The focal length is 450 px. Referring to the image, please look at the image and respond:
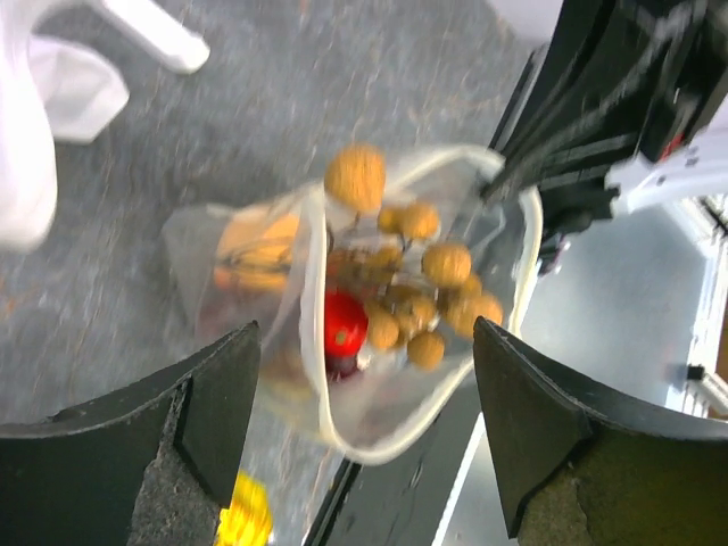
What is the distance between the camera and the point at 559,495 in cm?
8.2

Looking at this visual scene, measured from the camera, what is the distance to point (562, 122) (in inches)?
7.91

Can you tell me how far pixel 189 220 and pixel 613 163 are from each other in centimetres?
31.9

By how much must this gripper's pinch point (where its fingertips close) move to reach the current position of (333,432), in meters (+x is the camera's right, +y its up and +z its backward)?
(-0.013, -0.047, -0.035)

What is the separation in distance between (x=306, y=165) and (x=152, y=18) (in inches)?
6.86

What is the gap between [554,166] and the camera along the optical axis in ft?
0.765

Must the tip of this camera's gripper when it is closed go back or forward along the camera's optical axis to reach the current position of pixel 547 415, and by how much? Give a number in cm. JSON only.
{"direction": "back", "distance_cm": 6.2}

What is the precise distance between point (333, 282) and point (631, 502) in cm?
21.3

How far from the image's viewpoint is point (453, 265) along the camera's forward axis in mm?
232

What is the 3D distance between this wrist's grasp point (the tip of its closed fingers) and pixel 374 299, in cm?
10.8

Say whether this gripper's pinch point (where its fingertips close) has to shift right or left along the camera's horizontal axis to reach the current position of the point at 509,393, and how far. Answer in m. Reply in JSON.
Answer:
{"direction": "right", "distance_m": 0.036}

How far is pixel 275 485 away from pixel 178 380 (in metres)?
0.337

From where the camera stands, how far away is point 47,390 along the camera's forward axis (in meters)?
0.315

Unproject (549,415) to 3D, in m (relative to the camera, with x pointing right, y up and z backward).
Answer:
(0.035, -0.027, -0.086)

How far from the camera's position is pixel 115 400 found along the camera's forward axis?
0.273 feet

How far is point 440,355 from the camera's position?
0.256 m

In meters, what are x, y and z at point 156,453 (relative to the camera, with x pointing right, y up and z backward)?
(-0.038, -0.031, -0.078)

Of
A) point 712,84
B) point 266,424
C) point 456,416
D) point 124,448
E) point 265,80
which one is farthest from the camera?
point 456,416

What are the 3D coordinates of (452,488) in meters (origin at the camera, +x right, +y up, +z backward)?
(0.088, -0.230, -0.476)

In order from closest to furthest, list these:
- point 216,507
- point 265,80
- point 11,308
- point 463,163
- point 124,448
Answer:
1. point 124,448
2. point 216,507
3. point 463,163
4. point 11,308
5. point 265,80

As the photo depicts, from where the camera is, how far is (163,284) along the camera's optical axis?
0.362 m

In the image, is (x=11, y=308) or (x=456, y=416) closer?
(x=11, y=308)

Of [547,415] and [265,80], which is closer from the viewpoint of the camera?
[547,415]

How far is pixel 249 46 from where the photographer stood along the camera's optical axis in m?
0.427

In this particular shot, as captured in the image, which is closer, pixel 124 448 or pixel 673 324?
pixel 124 448

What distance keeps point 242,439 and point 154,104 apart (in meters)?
0.346

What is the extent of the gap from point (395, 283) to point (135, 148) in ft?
0.848
